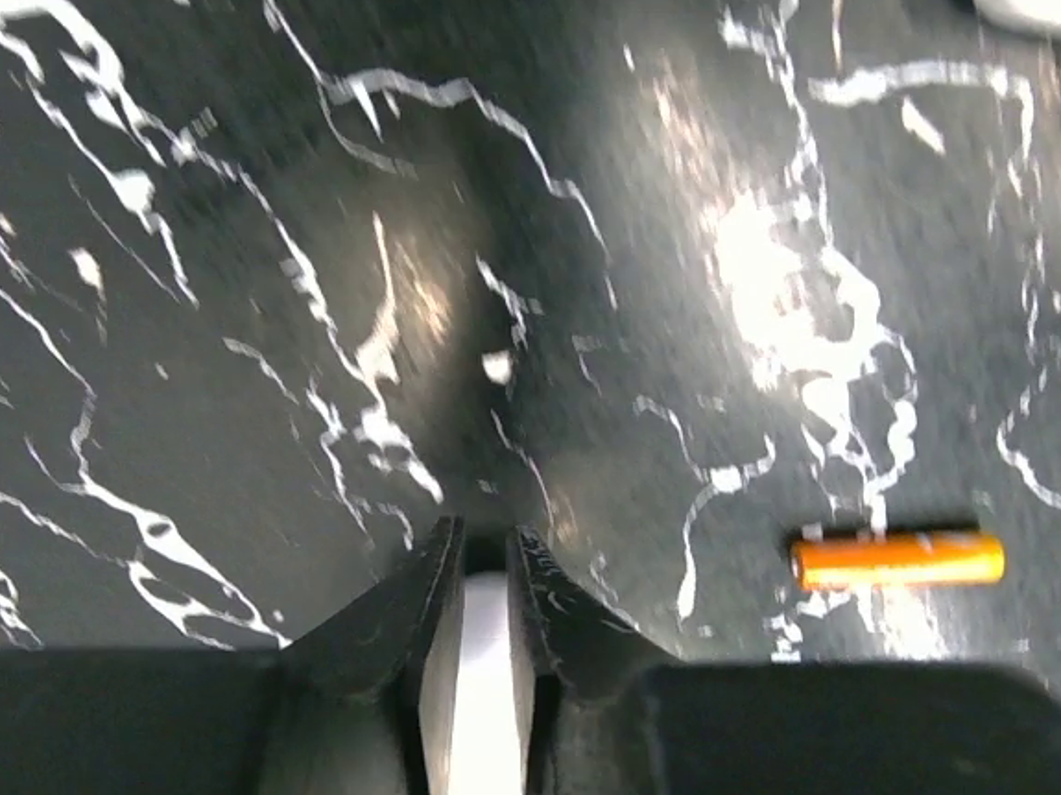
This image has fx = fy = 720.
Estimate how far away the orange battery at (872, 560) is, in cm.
15.1
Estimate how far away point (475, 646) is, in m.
0.16
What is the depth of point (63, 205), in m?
0.15
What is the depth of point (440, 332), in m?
0.15
